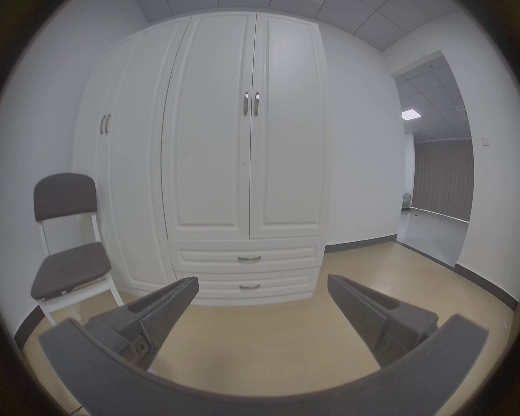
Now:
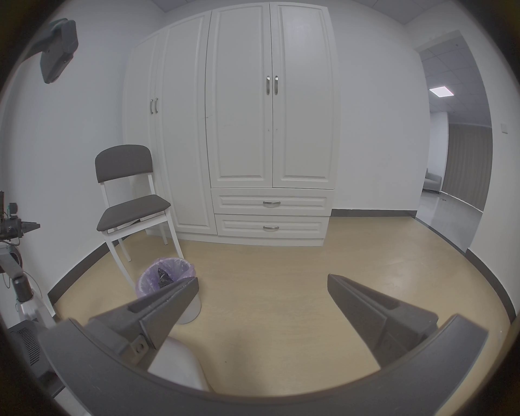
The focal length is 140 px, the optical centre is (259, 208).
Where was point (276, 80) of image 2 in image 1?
[257, 99]
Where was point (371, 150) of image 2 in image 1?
[352, 181]
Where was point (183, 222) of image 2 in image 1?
[137, 277]
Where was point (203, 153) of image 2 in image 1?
[157, 192]
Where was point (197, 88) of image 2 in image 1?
[156, 104]
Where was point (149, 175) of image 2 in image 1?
[93, 216]
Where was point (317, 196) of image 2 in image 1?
[306, 246]
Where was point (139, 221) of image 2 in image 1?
[73, 289]
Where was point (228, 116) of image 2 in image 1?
[192, 143]
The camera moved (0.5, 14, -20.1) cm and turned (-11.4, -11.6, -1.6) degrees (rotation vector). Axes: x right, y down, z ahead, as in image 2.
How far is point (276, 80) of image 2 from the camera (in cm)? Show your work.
Match in image 1: (257, 99)
Lens distortion: too large to triangulate
Depth by eye ≈ 61.2 cm
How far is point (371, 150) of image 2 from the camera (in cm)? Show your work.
Match in image 1: (352, 181)
Lens distortion: too large to triangulate
Depth by eye ≈ 116.0 cm
